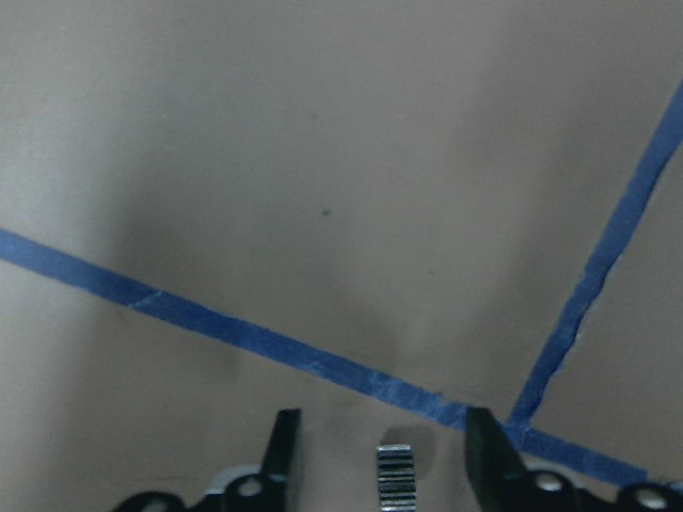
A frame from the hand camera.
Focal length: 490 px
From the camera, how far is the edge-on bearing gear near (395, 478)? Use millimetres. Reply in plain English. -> The z-distance from the camera to the edge-on bearing gear near (395, 478) is 181 millimetres.
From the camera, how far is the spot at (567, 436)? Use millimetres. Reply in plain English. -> The z-distance from the camera to the spot at (567, 436) is 181 millimetres.
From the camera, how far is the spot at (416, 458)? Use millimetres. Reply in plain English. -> The z-distance from the camera to the spot at (416, 458) is 182 millimetres.
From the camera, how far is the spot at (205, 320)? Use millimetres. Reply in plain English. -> The z-distance from the camera to the spot at (205, 320) is 172 millimetres.
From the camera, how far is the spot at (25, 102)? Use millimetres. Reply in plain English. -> The z-distance from the camera to the spot at (25, 102) is 158 millimetres.
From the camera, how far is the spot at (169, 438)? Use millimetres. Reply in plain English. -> The z-distance from the camera to the spot at (169, 438) is 180 millimetres.
